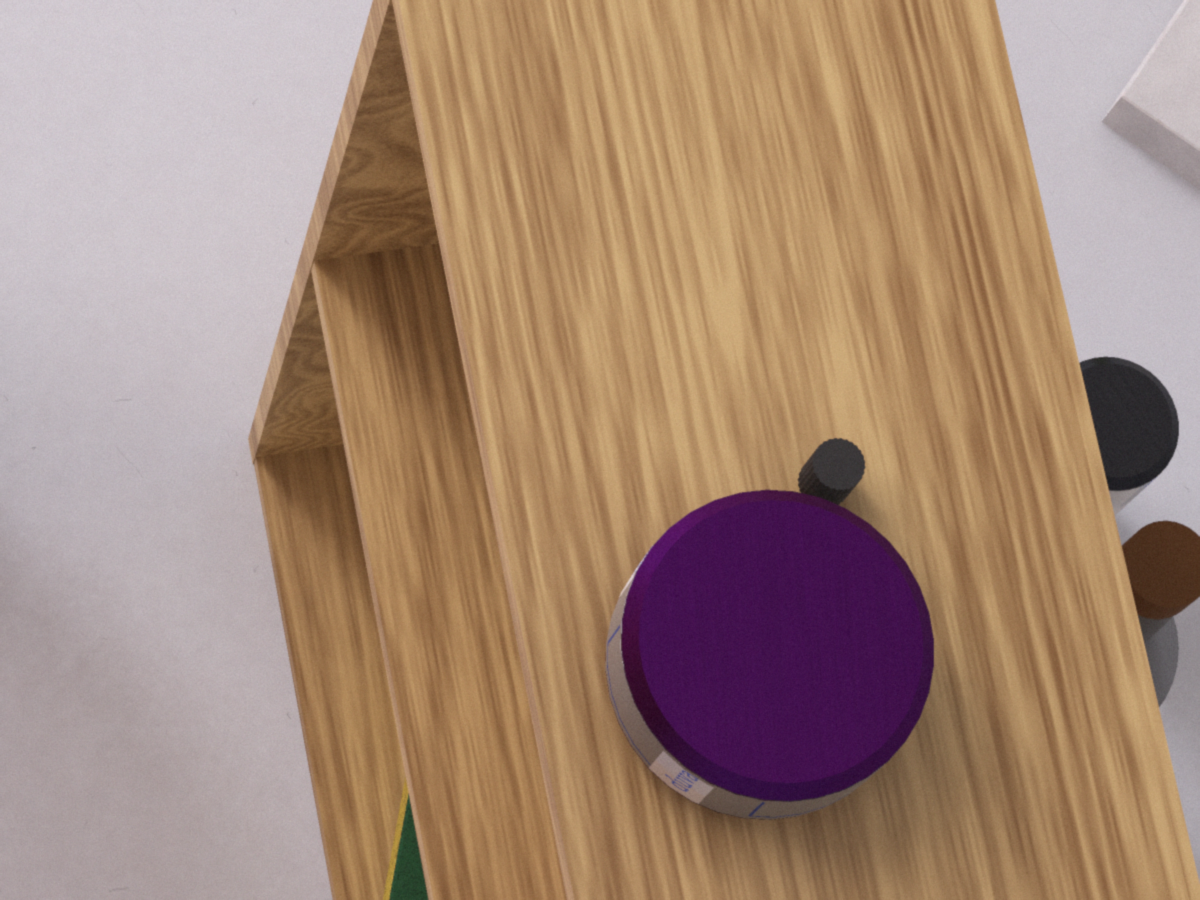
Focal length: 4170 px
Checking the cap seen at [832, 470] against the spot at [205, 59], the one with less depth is the cap seen at [832, 470].
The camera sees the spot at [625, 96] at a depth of four feet.
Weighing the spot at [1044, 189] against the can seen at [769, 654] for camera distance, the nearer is the can seen at [769, 654].
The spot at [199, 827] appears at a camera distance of five feet.
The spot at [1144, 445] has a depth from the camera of five feet.
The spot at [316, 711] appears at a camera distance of five feet.
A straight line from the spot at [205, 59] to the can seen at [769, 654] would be two feet long.
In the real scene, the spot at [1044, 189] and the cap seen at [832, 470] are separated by two feet, point to point.
